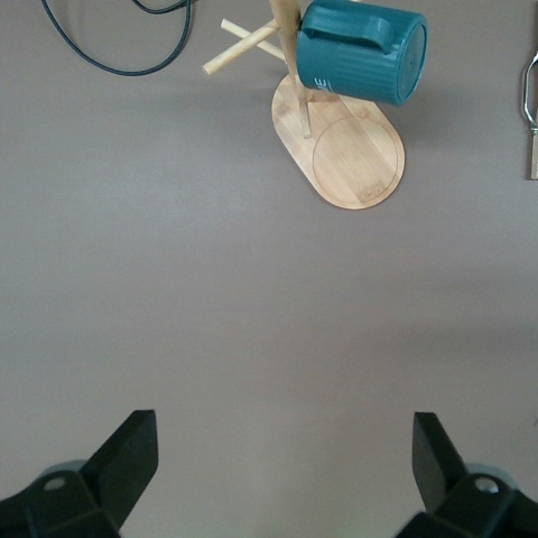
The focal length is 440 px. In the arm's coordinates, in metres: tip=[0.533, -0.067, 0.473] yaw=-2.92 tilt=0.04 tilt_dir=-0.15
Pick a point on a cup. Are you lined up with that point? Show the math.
Cup: at (361, 50)
Going straight down, the gripper lands at: (318, 292)
Offset right in the picture ≈ 0.047 m
Offset up in the picture ≈ 0.229 m
Picture right, in the arm's axes = (cos(yaw), sin(yaw)) = (cos(-2.92), sin(-2.92)) = (-0.976, -0.220)
Picture up, in the arm's axes = (-sin(yaw), cos(yaw)) = (0.220, -0.976)
Move = offset right × picture right + offset up × picture up = 0.047 × (-0.976, -0.220) + 0.229 × (0.220, -0.976) = (0.005, -0.234) m
Target = tip + move = (0.533, -0.067) + (0.005, -0.234) = (0.538, -0.301) m
Length of the move = √(0.005² + (-0.234)²) = 0.234 m
Lined up (within 0.02 m)? 0.234 ≥ 0.02, so no
